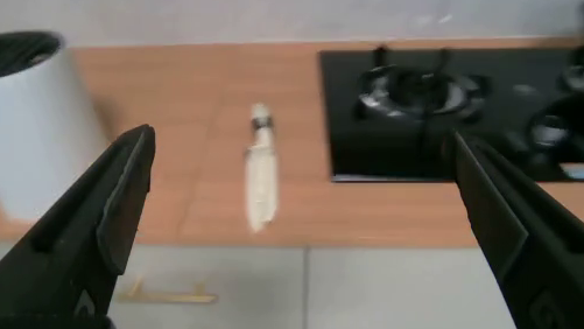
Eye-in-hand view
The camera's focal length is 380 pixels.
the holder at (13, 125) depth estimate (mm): 387
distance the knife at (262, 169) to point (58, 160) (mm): 256
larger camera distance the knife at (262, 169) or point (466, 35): point (466, 35)
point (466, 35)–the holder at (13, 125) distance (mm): 881
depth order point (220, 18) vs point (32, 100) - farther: point (220, 18)
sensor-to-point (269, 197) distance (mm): 501
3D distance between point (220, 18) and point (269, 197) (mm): 545
